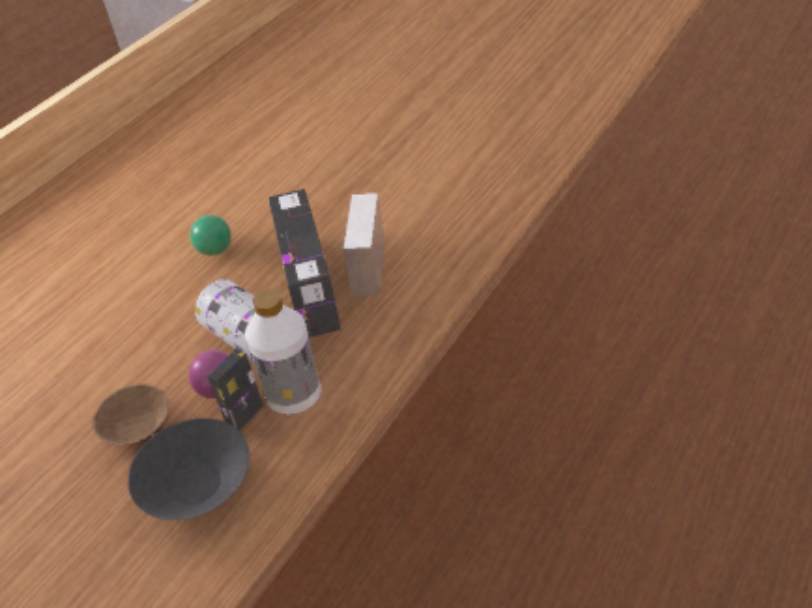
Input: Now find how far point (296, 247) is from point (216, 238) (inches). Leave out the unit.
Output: 6.6
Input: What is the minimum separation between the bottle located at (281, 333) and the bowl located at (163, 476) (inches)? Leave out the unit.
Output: 2.2
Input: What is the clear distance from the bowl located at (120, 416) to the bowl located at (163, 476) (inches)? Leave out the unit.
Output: 0.6
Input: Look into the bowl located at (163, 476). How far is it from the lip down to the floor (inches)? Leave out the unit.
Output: 1.2
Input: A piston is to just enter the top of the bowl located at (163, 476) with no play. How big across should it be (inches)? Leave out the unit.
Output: 5.0
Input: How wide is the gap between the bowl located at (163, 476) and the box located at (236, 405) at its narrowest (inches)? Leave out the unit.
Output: 0.4
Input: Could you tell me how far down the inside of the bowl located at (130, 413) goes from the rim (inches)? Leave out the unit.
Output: 0.8
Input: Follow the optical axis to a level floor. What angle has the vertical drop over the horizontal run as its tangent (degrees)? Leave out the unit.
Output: 44
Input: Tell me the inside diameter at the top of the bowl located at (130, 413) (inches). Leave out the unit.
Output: 3.3
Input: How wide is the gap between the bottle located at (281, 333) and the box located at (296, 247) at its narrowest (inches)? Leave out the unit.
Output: 2.0
